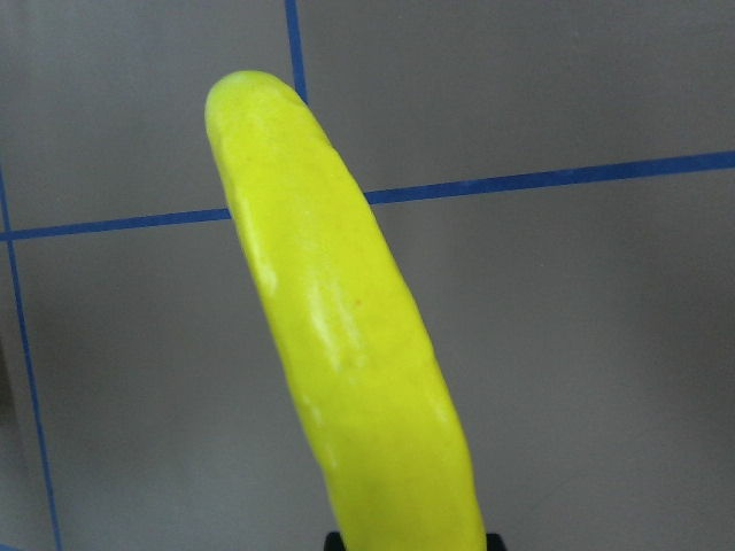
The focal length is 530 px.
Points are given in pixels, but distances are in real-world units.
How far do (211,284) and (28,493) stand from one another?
0.41m

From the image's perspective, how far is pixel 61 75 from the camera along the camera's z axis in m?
0.53

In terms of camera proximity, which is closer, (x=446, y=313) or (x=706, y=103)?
(x=706, y=103)

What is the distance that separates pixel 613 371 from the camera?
0.35m

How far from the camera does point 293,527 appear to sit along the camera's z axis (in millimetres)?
484

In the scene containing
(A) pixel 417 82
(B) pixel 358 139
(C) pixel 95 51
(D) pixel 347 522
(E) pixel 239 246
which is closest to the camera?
(D) pixel 347 522

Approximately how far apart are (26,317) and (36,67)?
0.899 ft

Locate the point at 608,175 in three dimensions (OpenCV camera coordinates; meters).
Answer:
(0.154, -0.063, 0.339)

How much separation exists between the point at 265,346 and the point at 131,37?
1.012 ft

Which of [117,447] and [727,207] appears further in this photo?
[117,447]

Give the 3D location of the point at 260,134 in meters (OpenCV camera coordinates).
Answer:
(-0.031, -0.040, 0.151)

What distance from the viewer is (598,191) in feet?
1.12

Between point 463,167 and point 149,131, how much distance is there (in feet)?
0.98

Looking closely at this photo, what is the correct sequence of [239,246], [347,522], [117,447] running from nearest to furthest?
[347,522] < [239,246] < [117,447]

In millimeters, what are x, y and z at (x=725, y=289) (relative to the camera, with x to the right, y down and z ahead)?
(217, 10, 321)

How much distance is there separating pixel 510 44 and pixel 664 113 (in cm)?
10.6

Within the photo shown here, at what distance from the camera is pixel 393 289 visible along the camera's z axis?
0.14 metres

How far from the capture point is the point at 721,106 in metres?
0.31

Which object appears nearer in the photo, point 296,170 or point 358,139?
point 296,170

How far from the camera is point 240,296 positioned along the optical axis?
47.3 cm

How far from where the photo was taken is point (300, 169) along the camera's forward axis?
0.478ft

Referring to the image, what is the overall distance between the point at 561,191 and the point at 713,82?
0.10 meters

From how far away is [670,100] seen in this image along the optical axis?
1.048ft
